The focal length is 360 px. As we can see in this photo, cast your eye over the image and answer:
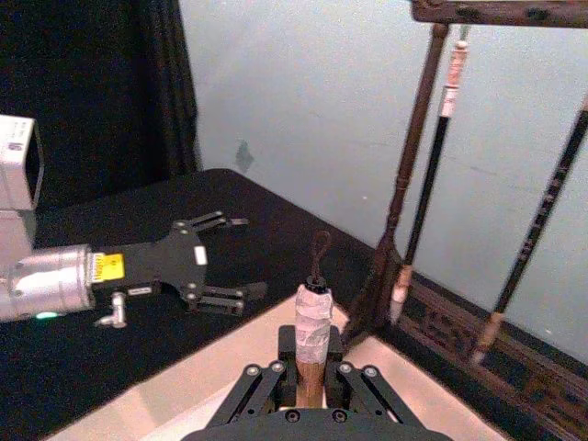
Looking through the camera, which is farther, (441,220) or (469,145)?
(441,220)

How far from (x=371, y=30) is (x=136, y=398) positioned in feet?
1.660

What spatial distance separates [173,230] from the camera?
348 mm

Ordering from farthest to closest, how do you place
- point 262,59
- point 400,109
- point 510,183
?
point 262,59
point 400,109
point 510,183

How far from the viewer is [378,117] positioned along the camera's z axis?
0.505 m

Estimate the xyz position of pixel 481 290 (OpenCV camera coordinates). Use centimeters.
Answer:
(24.9, 9.2, 47.2)

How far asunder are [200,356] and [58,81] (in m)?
0.607

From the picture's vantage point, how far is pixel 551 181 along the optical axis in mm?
222

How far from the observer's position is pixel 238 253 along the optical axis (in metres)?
0.565

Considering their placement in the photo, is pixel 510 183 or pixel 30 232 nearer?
pixel 30 232

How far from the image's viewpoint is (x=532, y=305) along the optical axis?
42.9 cm

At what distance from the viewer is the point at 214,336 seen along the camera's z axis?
16.56 inches

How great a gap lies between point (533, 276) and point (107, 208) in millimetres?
697

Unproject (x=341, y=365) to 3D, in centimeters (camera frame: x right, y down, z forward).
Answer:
(1.8, 5.4, 13.5)

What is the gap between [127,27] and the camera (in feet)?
2.411

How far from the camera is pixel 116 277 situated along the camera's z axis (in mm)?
304

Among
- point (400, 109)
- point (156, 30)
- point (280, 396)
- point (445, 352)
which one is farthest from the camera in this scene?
point (156, 30)

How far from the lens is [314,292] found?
128 millimetres

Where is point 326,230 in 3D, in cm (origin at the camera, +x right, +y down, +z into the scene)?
(6.0, 1.6, 62.9)

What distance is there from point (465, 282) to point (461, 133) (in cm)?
20.0

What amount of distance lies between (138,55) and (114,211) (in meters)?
0.350

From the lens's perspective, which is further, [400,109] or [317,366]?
[400,109]

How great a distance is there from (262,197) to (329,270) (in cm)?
25.6
